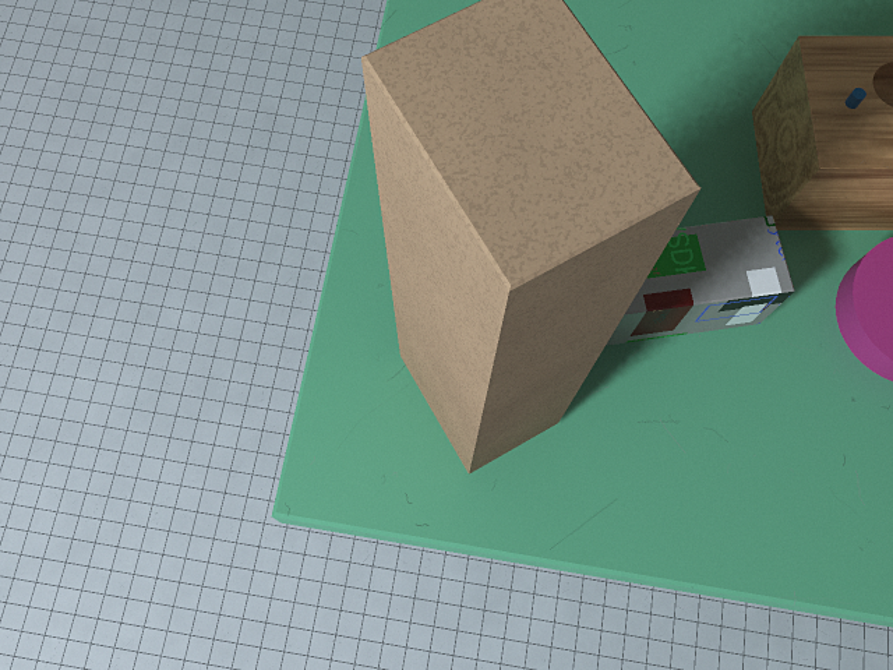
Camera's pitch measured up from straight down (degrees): 18°
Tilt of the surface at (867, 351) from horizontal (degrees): 90°
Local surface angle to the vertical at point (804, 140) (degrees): 0°
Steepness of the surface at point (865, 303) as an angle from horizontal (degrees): 0°
